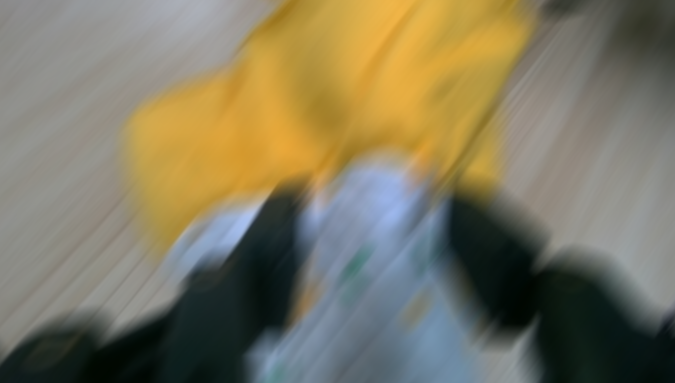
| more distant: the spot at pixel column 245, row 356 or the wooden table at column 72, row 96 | The wooden table at column 72, row 96. |
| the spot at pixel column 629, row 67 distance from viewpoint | 9.0 inches. |
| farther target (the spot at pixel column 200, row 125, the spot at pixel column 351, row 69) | The spot at pixel column 200, row 125. |
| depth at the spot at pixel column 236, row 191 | 6.3 inches. |
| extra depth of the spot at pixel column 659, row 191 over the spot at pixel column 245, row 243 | 4.9 inches. |
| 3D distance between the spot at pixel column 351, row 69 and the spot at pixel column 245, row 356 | 4.8 inches. |
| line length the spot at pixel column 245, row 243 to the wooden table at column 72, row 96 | 7.7 inches. |
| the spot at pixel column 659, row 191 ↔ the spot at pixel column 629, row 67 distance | 3.5 inches. |
